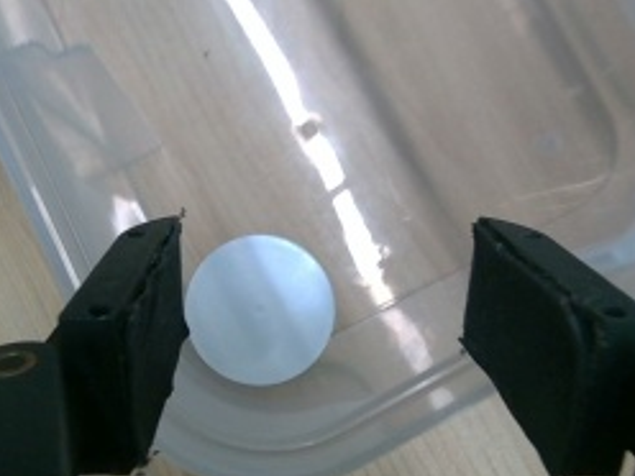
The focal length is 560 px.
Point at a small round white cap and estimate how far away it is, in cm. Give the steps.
Position in the image: (259, 305)
Edges: (259, 236), (259, 385)
Size in the image = 385 − 236 = 149 px
True size ≈ 3.9 cm
Depth = focal length × true size / size in the image = 560 × 3.9 / 149 = 14.7 cm
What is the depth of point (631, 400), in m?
0.069
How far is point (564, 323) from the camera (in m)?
0.073
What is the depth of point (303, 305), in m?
0.150
